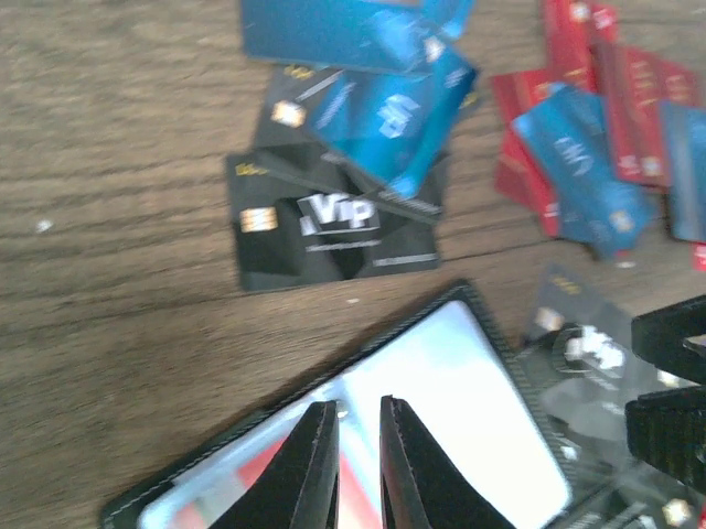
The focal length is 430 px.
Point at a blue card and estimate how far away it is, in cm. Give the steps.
Pixel: (388, 121)
Endpoints: (352, 71), (447, 137)
Apparent span = √((447 - 352)² + (137 - 71)²) = 116 px
Physical span ≈ 5.2 cm
Depth = focal length × physical span / apparent span = 430 × 5.2 / 116 = 19.3 cm
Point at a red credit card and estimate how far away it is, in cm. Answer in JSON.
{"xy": [571, 22], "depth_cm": 24.4}
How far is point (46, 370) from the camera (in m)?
0.13
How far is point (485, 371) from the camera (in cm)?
17.6
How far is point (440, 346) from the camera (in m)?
0.17
